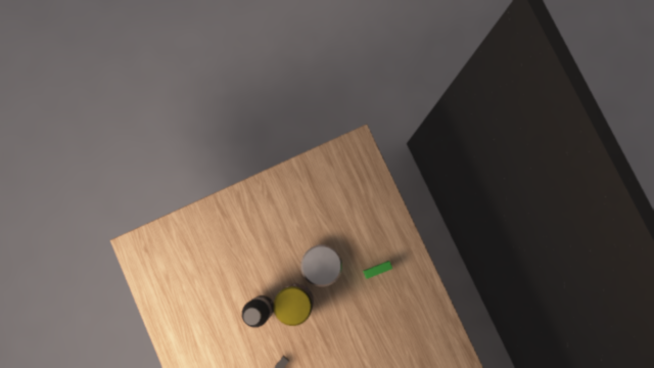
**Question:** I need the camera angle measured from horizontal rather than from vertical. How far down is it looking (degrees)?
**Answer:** 83 deg

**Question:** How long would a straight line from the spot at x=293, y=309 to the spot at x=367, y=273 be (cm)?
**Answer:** 17.5 centimeters

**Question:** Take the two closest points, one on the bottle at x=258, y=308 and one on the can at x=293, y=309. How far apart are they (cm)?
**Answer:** 0.9 centimeters

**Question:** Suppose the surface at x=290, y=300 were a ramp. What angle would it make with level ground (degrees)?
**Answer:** 0 deg

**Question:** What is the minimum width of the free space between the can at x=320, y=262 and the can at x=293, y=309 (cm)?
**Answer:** 1.2 centimeters

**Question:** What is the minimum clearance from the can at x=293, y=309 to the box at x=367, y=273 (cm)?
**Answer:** 11.6 centimeters

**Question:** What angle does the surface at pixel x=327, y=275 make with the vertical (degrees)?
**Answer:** 90 deg

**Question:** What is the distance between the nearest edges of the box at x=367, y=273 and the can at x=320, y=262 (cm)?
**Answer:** 4.4 centimeters

